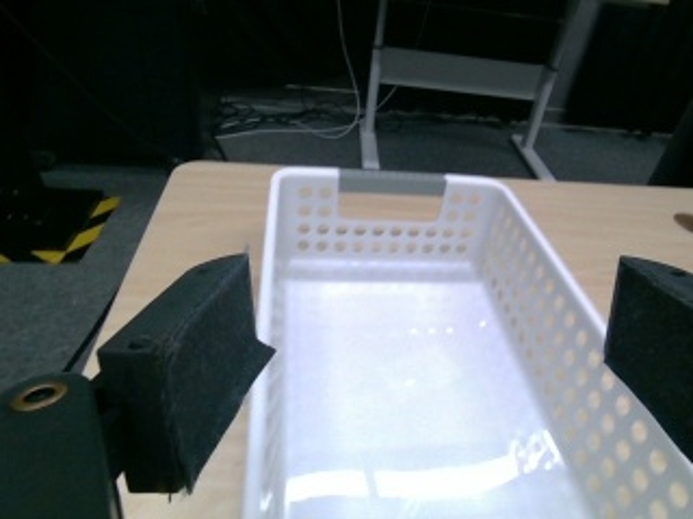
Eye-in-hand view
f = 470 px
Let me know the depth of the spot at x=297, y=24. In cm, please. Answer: Around 199.3 centimetres
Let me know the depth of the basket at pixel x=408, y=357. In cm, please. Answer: Around 30.0 centimetres
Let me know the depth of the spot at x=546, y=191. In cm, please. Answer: Around 50.3 centimetres
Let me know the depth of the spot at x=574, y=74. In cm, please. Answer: Around 225.0 centimetres
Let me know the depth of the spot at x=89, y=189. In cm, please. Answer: Around 155.9 centimetres
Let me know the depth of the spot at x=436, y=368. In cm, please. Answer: Around 29.5 centimetres
